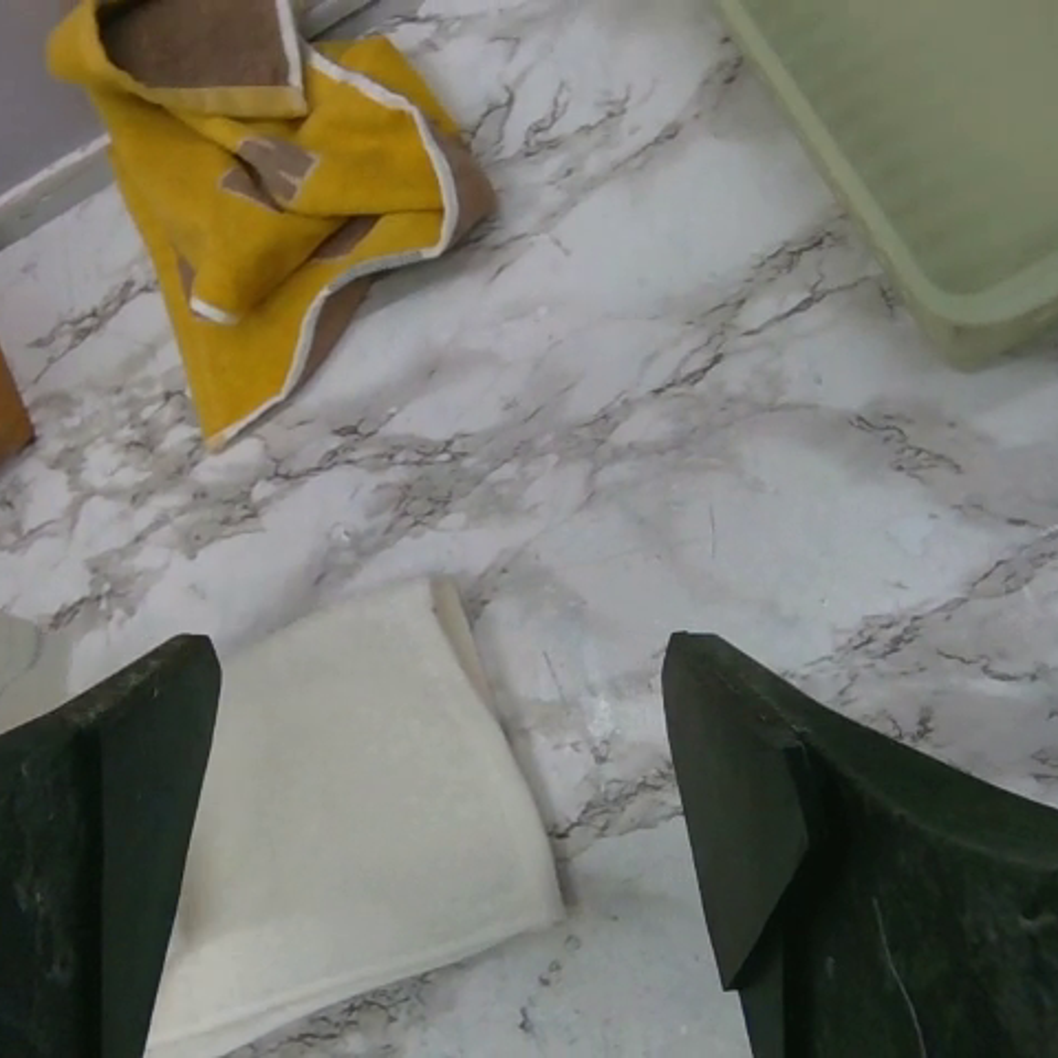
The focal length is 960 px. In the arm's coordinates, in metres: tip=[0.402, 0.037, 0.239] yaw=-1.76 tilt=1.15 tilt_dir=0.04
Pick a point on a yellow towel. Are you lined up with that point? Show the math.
Yellow towel: at (300, 181)
Going straight down, the gripper lands at: (742, 706)
Error right in the picture ≈ -0.167 m
Error up in the picture ≈ 0.231 m
Picture right, in the arm's axes = (cos(yaw), sin(yaw)) = (cos(-1.76), sin(-1.76)) = (-0.188, -0.982)
Picture up, in the arm's axes = (-sin(yaw), cos(yaw)) = (0.982, -0.188)
Move = error right · picture right + error up · picture up = -0.167 · (-0.188, -0.982) + 0.231 · (0.982, -0.188) = (0.258, 0.121) m
Goal = tip + move = (0.402, 0.037) + (0.258, 0.121) = (0.660, 0.158) m
Length of the move = √(0.258² + 0.121²) = 0.285 m
Lined up (within 0.02 m)? 0.285 ≥ 0.02, so no
